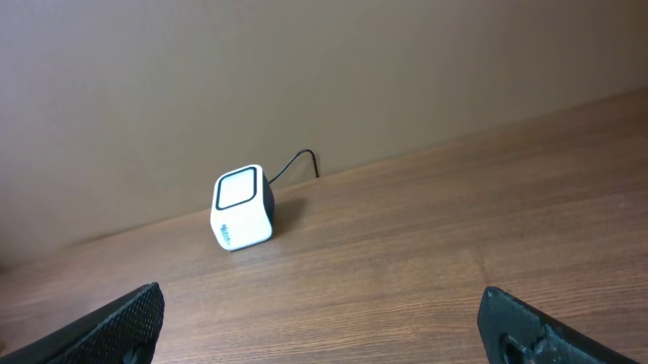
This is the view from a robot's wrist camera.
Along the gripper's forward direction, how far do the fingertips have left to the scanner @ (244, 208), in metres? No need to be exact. 0.36 m forward.
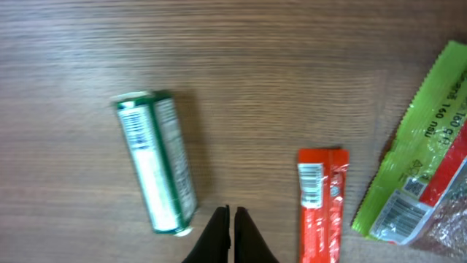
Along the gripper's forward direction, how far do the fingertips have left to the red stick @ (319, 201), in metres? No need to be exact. 0.06 m forward.
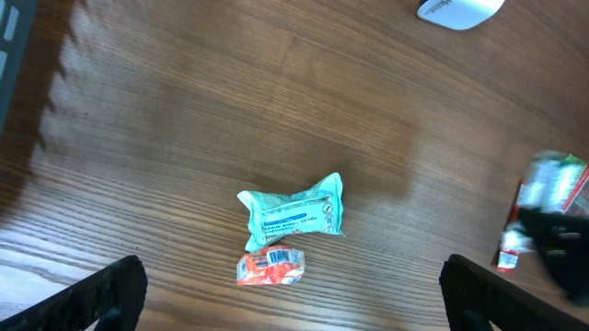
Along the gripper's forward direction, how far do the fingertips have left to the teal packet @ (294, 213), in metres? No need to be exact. 0.20 m forward.
